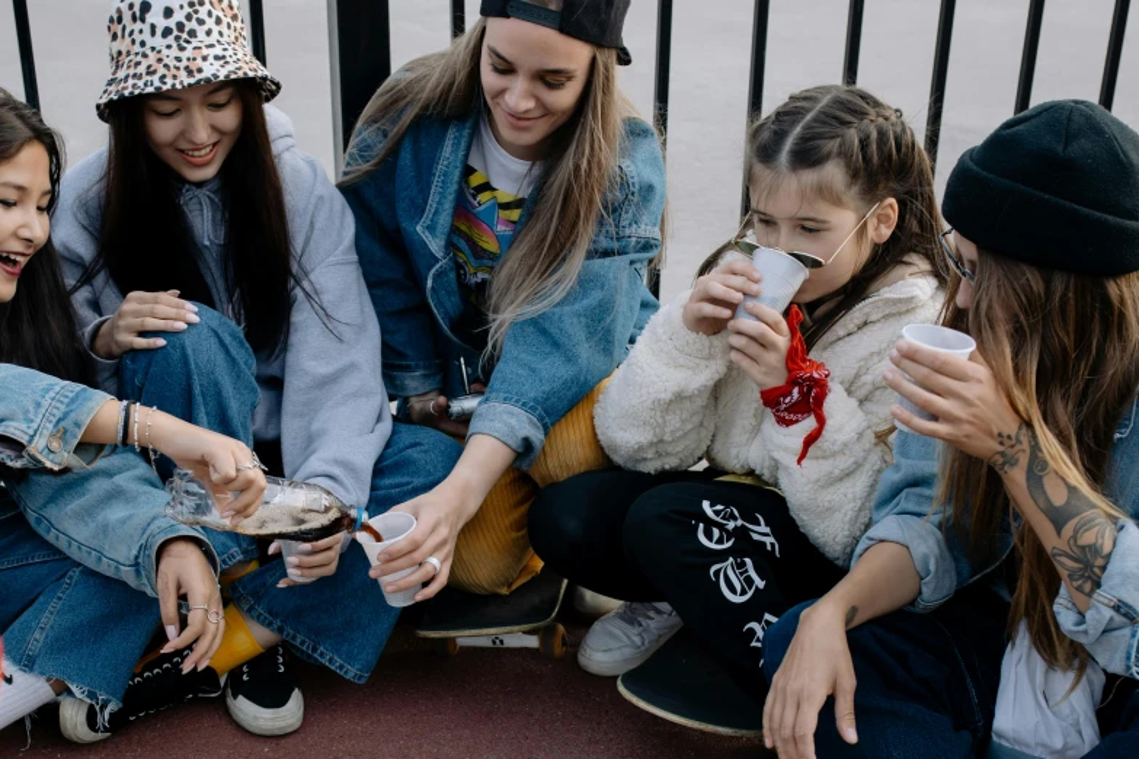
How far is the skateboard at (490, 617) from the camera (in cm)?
232.4
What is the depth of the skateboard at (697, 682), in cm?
208.8
